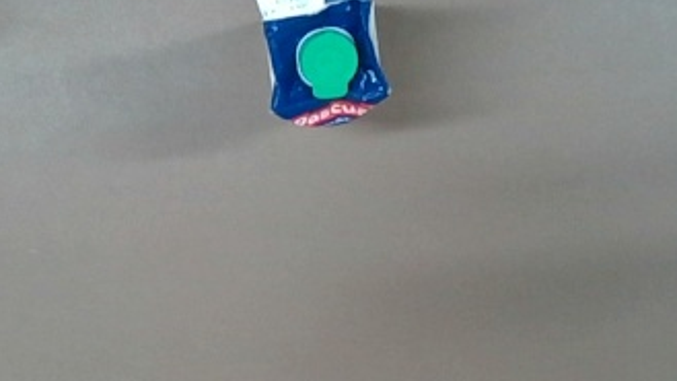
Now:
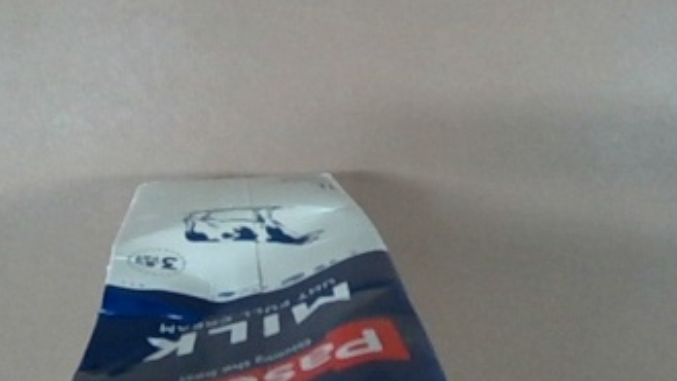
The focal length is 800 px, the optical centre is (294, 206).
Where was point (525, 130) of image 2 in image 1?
out of view
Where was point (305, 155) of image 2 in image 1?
out of view
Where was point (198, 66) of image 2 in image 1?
out of view
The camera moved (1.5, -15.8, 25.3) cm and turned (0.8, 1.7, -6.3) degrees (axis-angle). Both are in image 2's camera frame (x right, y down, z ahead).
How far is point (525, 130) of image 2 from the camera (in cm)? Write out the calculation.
Same point in image 1: out of view, so can't triangulate
Depth ≈ 34.3 cm
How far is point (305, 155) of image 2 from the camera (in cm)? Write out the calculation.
Same point in image 1: out of view, so can't triangulate
Depth ≈ 34.4 cm
